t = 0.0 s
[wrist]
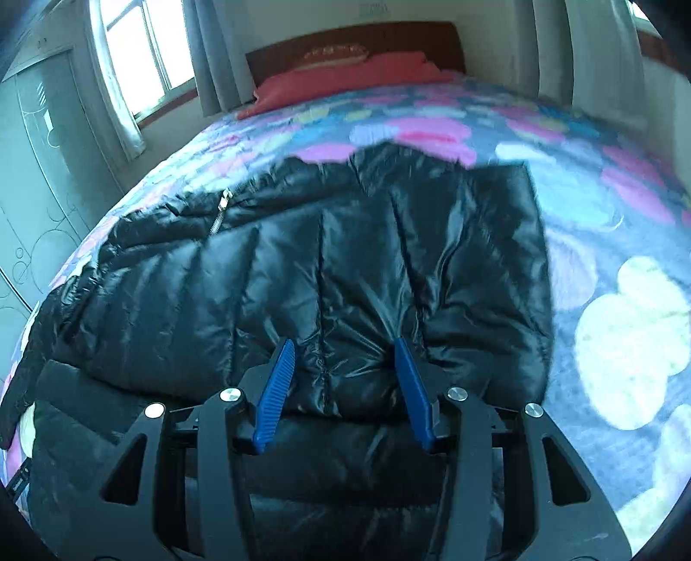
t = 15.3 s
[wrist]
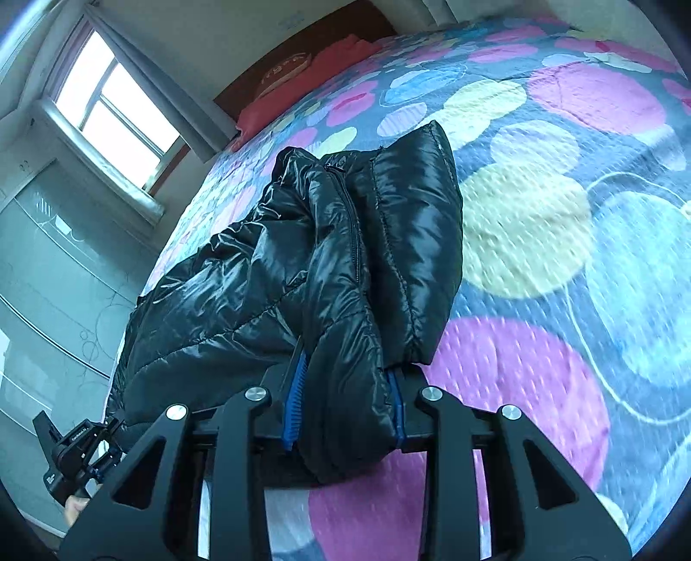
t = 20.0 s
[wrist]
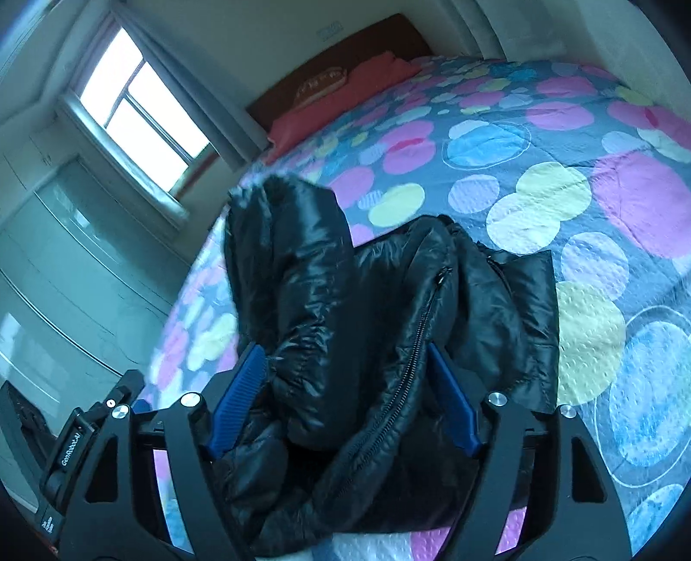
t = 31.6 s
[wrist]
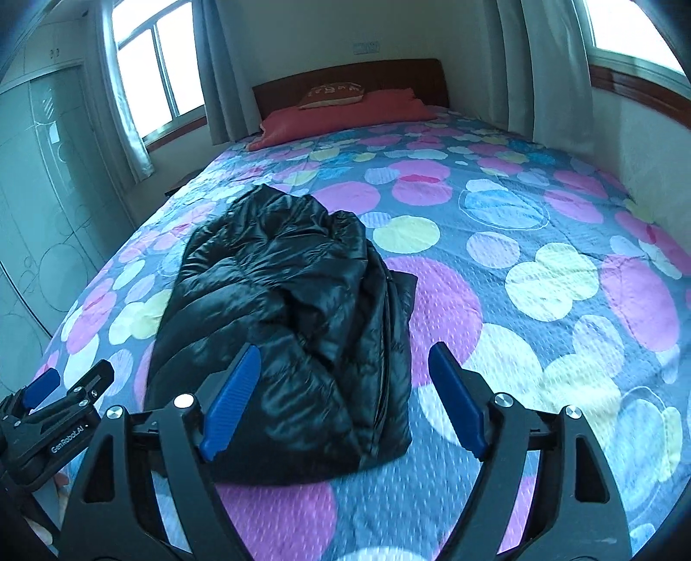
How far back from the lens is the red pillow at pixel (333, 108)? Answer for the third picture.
1.135 m
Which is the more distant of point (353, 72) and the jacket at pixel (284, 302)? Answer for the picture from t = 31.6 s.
Point (353, 72)
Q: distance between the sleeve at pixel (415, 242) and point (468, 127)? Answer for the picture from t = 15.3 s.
0.173 m
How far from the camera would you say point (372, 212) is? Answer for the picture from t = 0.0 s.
0.174 m
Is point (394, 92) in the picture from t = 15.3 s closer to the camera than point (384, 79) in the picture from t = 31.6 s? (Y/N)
Y
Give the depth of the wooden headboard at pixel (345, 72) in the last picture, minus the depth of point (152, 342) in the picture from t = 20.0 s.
-0.476 m
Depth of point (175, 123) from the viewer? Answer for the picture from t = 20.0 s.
1.607 m
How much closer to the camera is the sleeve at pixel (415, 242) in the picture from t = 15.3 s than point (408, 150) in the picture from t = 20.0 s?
0.364 m
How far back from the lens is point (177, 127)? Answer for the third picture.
1.638 m
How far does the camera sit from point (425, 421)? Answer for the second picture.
0.067 m
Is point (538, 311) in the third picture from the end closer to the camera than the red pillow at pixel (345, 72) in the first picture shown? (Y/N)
Y
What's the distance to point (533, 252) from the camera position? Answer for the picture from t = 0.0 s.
0.122 m
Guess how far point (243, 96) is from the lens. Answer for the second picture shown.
1.378 m
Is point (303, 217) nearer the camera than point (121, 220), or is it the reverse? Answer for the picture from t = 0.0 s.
Point (303, 217)
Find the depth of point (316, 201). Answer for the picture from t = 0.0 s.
0.208 m
